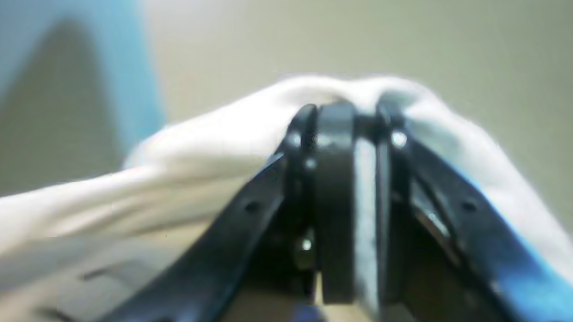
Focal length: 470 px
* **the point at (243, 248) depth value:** 76 mm
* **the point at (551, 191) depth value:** 457 mm
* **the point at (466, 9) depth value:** 424 mm
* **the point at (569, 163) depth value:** 435 mm
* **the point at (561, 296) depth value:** 57 mm
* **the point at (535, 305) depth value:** 56 mm
